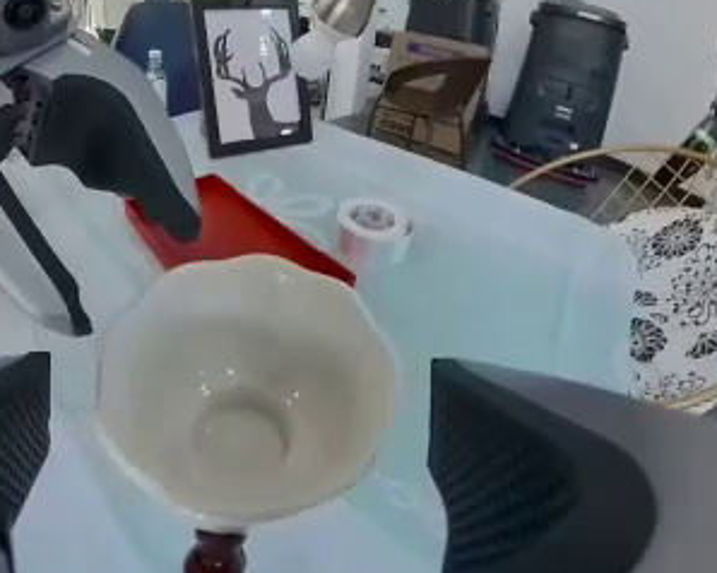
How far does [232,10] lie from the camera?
33.7cm

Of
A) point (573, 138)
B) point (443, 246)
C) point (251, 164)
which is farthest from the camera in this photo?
point (573, 138)

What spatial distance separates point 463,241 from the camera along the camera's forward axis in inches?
14.17

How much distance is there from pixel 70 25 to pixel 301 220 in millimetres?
260

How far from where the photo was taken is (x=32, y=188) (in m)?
0.28

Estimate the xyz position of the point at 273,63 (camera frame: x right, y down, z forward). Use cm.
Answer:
(-9.6, -28.1, 39.8)

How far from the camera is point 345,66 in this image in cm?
227.0

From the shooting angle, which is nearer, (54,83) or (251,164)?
(54,83)

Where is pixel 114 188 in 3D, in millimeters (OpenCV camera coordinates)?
(-123, -45, 152)

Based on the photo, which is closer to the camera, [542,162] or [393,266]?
[393,266]

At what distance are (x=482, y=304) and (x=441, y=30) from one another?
238.4 centimetres

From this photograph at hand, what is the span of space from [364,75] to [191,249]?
2.65 m

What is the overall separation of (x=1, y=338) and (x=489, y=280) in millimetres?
377

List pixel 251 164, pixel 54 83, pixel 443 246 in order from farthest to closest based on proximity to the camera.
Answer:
pixel 251 164 > pixel 443 246 > pixel 54 83

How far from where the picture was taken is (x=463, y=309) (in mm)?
294

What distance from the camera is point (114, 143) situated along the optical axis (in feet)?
0.43

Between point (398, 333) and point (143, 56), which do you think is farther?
point (143, 56)

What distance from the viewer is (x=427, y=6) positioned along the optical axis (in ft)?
6.46

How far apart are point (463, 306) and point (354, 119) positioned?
2.52 m

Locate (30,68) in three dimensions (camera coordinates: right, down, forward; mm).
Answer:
(-124, -80, 84)

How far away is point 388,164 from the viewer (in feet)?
1.49

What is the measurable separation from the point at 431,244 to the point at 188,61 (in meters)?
1.06

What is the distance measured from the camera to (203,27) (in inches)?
12.79
